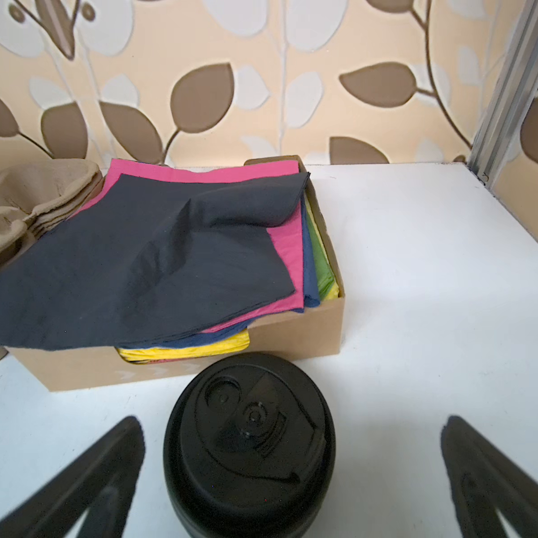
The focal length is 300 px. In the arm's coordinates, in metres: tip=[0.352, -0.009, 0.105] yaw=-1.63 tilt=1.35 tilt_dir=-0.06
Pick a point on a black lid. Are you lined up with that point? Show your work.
Black lid: pixel (250, 436)
Where the gripper would land if it went straight down: (288, 495)
Offset right in the image ~ -0.018 m
Offset up in the image ~ 0.022 m
Image right, in the arm's axes = (cos(yaw), sin(yaw)) = (cos(-1.63), sin(-1.63)) = (-0.059, -0.998)
Image up, in the arm's axes = (-sin(yaw), cos(yaw)) = (0.998, -0.059)
Move = offset right * image right + offset up * image up = -0.018 * (-0.059, -0.998) + 0.022 * (0.998, -0.059) = (0.023, 0.017) m
Target = tip + move = (0.352, -0.009) + (0.023, 0.017) = (0.375, 0.008) m
Distance to move = sqrt(0.023**2 + 0.017**2) = 0.029 m
Lined up (within 0.02 m)? 0.029 >= 0.02, so no
